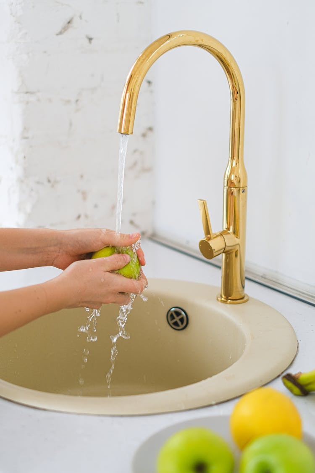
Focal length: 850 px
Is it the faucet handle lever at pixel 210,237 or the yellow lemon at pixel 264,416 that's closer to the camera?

The yellow lemon.

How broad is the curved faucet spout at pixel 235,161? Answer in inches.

7.0 in.

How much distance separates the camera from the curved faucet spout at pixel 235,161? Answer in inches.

47.3 in.

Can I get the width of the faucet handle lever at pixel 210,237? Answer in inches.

1.2 in.

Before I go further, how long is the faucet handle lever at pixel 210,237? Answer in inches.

3.3 in.

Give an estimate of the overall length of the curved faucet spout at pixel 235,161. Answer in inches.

15.4 in.

